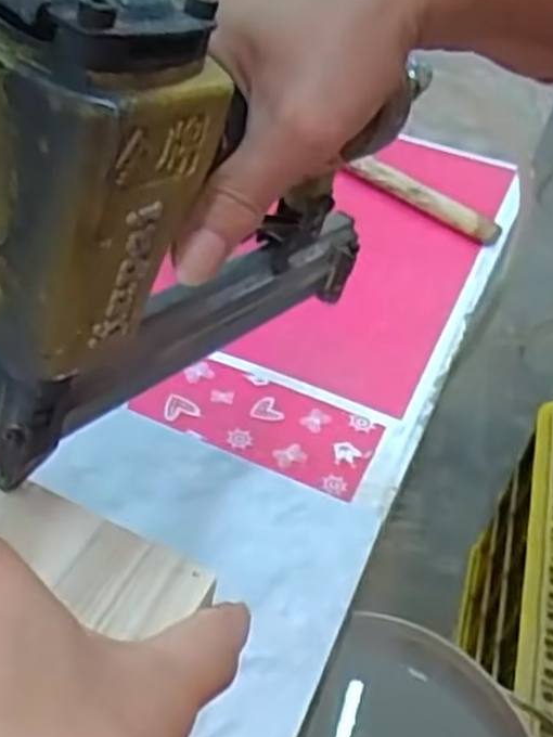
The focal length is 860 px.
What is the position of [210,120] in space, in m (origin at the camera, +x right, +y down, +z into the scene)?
(-0.017, -0.063, 0.214)

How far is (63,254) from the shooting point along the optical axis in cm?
20.4

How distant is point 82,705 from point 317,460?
0.30 meters

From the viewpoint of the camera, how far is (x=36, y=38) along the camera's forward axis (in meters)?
0.18

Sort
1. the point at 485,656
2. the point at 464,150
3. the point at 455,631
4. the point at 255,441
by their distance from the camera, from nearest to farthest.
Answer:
the point at 255,441 → the point at 464,150 → the point at 485,656 → the point at 455,631

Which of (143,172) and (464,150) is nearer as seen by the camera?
(143,172)

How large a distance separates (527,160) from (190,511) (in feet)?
1.85

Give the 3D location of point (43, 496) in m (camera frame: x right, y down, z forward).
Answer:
(-0.080, 0.044, 0.293)

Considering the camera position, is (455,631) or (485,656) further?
(455,631)

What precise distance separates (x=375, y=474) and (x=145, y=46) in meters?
0.35

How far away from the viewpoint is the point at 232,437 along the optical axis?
1.657 ft

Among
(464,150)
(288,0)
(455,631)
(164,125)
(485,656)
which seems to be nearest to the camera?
(164,125)

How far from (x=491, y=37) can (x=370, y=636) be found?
2.028 ft

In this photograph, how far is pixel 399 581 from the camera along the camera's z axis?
1298mm

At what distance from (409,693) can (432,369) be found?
353 mm

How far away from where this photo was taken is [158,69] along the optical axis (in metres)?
0.19

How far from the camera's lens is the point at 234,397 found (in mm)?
533

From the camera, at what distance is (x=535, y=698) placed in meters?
0.85

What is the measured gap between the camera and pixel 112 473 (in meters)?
0.45

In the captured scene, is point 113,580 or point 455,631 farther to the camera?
point 455,631

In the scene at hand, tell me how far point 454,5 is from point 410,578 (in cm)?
113.7

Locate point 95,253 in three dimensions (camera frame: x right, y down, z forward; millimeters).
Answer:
(-45, -28, 208)

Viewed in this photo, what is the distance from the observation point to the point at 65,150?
18.6cm
